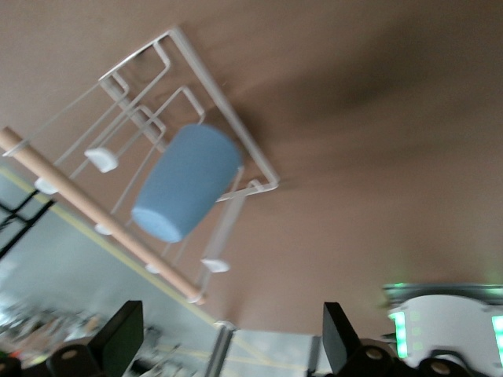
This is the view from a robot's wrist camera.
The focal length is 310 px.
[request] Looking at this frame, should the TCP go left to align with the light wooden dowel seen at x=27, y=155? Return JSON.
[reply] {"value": true}
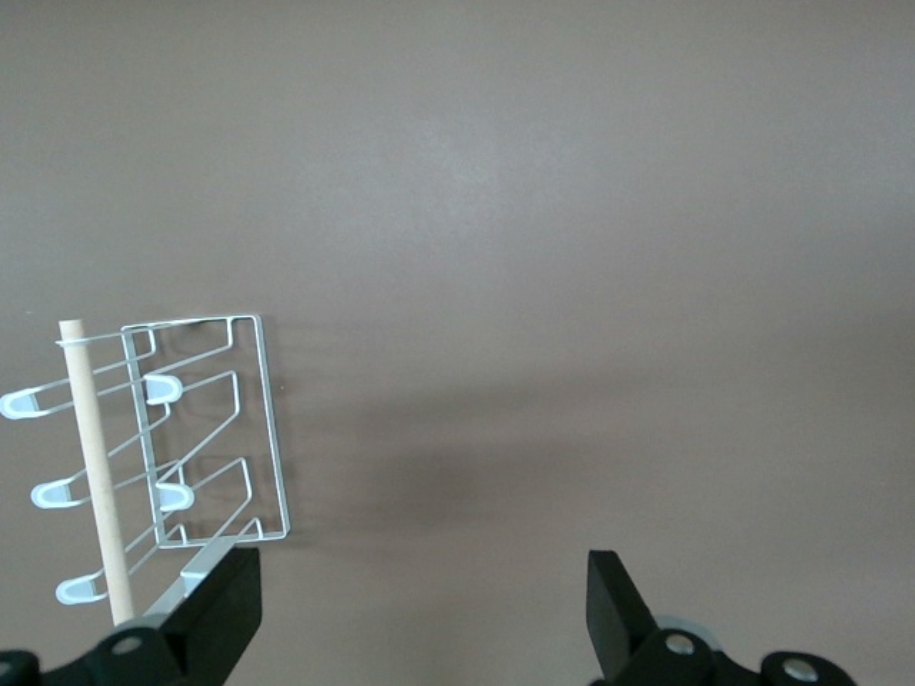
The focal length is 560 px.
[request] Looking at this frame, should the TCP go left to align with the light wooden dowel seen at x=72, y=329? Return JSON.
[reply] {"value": true}
